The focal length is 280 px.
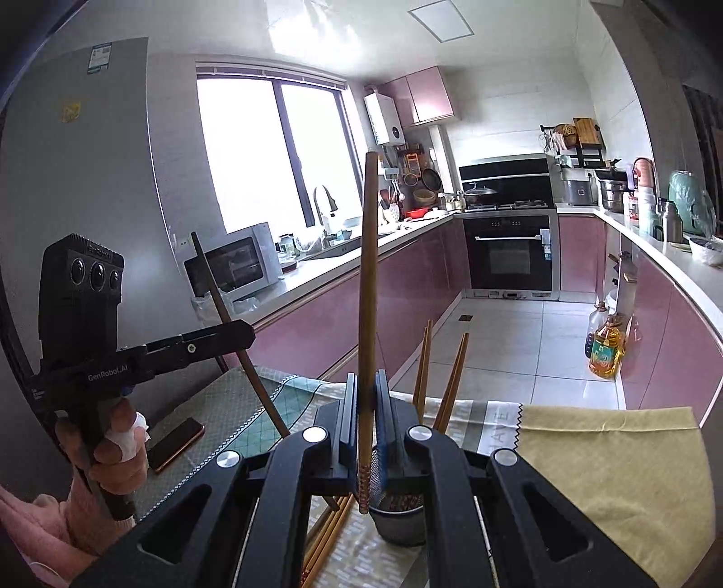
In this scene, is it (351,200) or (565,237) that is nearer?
(565,237)

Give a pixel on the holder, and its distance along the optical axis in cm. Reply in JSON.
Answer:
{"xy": [401, 520], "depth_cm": 18.5}

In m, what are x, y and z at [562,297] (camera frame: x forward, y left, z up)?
(1.888, -1.666, 0.130)

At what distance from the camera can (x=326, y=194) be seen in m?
1.480

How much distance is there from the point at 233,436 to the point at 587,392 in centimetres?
154.9

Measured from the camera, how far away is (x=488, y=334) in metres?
1.831

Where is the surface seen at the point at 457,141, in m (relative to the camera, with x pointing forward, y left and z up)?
(2.272, -0.941, 1.709)

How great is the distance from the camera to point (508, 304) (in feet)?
7.009

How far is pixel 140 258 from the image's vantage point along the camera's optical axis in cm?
46.4

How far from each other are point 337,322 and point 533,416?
0.901 metres

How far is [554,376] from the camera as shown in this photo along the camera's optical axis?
4.099 ft

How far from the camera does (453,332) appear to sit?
6.521 feet

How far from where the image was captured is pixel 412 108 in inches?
83.21

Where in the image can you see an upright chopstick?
[366,270]

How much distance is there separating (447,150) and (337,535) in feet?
9.701

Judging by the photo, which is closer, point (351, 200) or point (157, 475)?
point (157, 475)

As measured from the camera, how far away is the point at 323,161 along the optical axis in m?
1.953

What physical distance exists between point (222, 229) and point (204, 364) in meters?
0.928

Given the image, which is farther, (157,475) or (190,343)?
(157,475)
